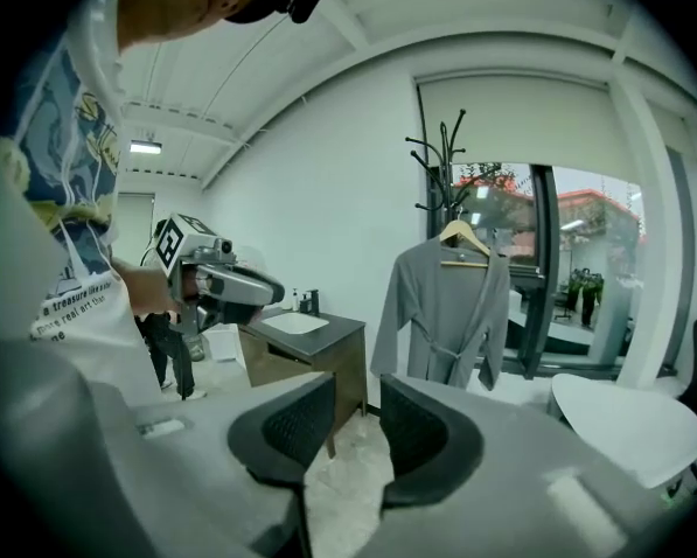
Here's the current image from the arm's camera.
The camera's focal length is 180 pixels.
More than 80 centimeters between the camera and the robe? Return a boolean.

false

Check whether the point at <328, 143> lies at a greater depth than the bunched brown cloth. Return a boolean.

not in view

